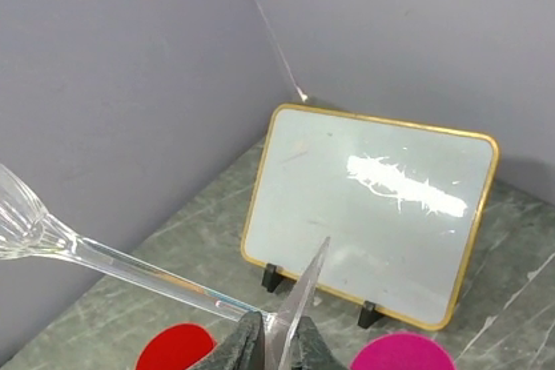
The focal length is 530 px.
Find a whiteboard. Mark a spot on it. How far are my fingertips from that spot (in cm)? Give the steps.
Where the fingertips would meet: pixel (287, 320), depth ≈ 14.9 cm
Whiteboard: pixel (397, 190), depth ≈ 58.4 cm
Ahead = object depth - fingertip depth = 58.4 - 14.9 = 43.5 cm
Right of the fingertips ≈ 11.3 cm
Down from the fingertips ≈ -9.5 cm
Straight-line distance = sqrt(ahead^2 + right^2 + down^2) = sqrt(43.5^2 + 11.3^2 + (-9.5)^2) = 45.9 cm
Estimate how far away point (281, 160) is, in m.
0.678
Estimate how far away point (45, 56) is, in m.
0.666
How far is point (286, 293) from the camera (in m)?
0.682
